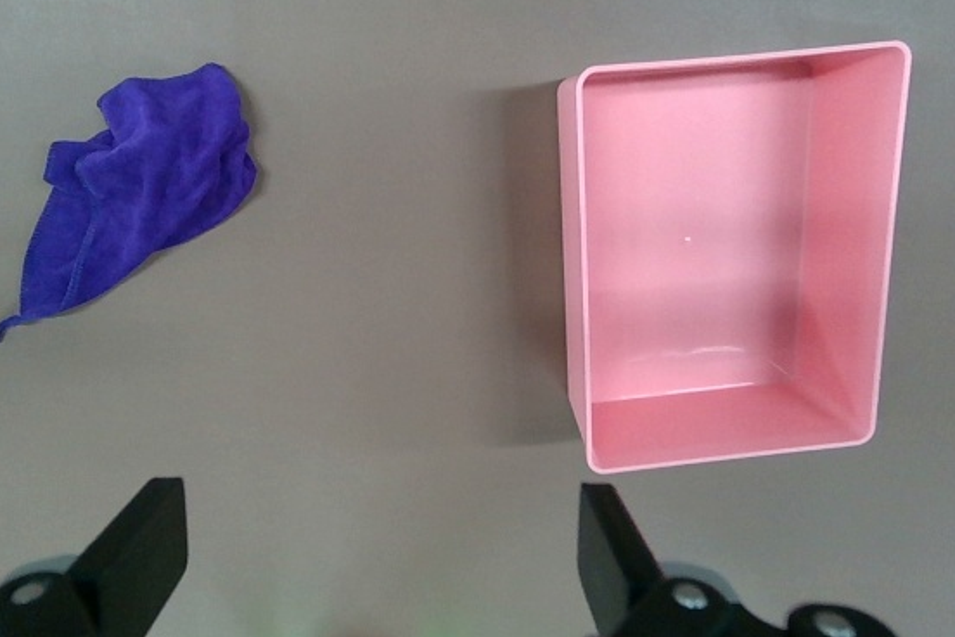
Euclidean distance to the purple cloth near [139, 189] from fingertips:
0.443m.
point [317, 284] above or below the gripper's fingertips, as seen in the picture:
Above.
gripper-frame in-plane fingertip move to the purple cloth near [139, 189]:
Left 0.220m / up 0.066m.
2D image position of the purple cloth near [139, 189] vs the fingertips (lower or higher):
Higher.
